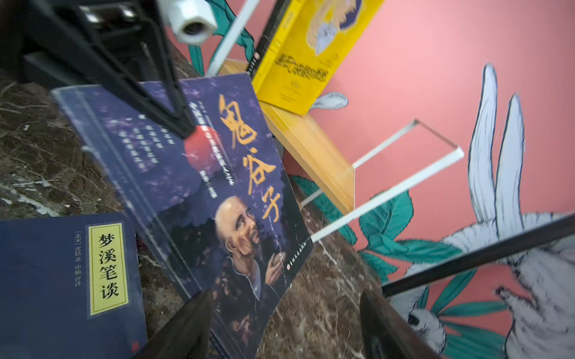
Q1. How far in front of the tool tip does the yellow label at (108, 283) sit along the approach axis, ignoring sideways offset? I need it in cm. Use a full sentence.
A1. The fingertips would come level with the yellow label at (108, 283) after a forward move of 9.1 centimetres.

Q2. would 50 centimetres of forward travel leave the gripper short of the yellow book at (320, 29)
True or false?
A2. False.

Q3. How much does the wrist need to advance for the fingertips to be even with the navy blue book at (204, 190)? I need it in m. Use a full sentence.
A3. Measured along the approach axis, the fingertips are short of the navy blue book at (204, 190) by 0.075 metres.

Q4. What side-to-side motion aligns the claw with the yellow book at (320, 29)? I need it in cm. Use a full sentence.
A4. The left/right gap between the gripper fingers and the yellow book at (320, 29) measures 5.3 centimetres to the right.

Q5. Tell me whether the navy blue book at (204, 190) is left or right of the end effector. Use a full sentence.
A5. Relative to the end effector, the navy blue book at (204, 190) falls on the left.

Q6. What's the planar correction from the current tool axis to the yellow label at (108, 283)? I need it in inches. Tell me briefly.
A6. You'd move 7.4 inches to the left and 3.9 inches down.

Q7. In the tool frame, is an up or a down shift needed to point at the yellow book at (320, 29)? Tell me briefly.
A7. Move up.

